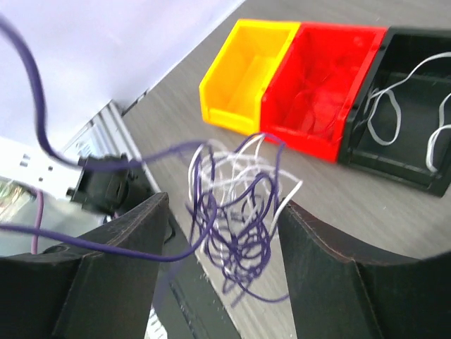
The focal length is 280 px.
- Sideways distance, fingertips to the black bin located at <399, 162>? Round it.
- 0.20 meters right
- For this image, determine the depth of the yellow bin located at <232, 88>. Round it.
- 0.51 meters
- Is the yellow bin located at <232, 88> right of the gripper or left of it?
- right
- Say the depth of the black bin located at <399, 162>. Round it.
- 0.32 meters
